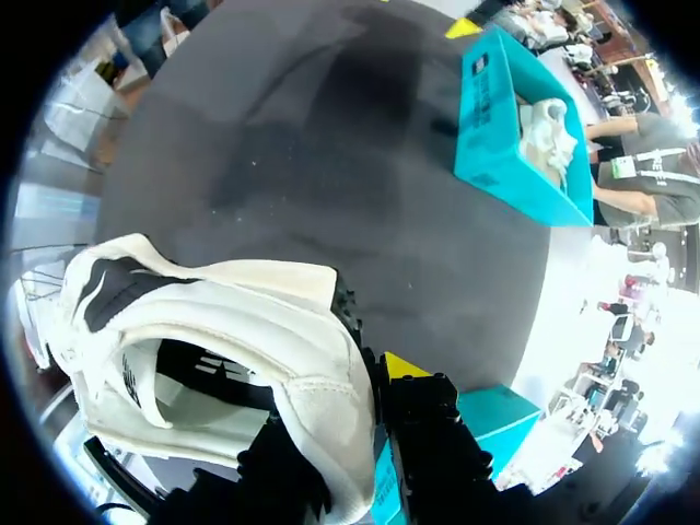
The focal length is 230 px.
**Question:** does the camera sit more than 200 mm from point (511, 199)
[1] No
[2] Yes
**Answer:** [2]

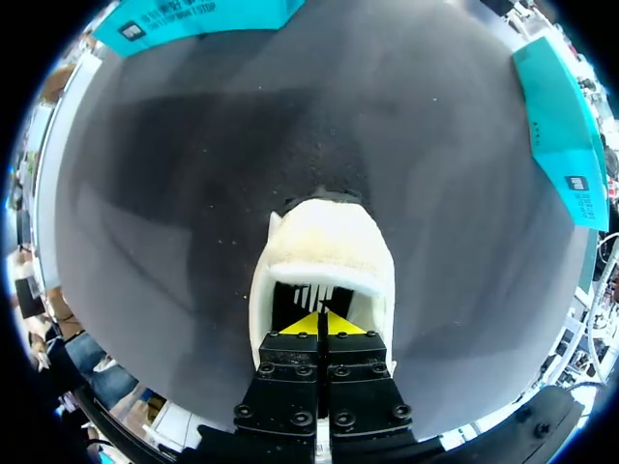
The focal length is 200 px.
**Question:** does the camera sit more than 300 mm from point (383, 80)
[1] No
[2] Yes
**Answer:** [1]

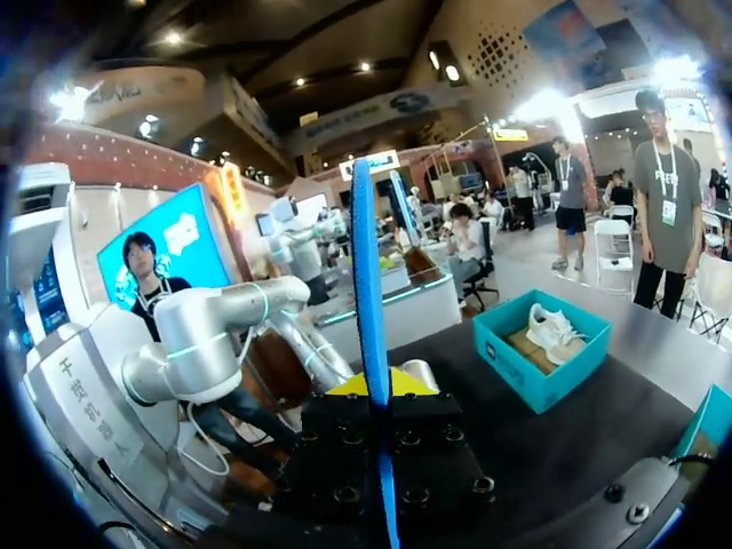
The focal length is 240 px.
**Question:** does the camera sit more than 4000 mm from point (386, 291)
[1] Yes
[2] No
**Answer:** [2]

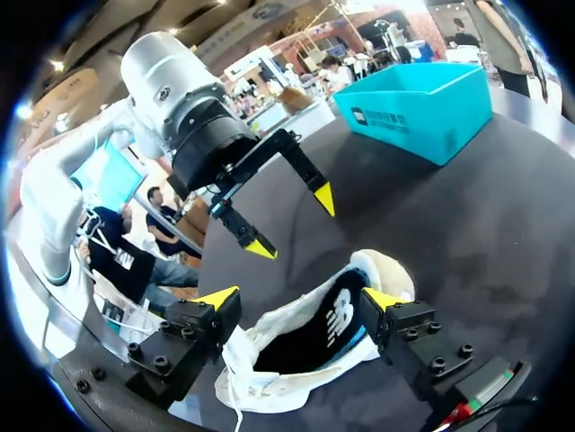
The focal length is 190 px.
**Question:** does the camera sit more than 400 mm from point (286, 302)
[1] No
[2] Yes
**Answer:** [1]

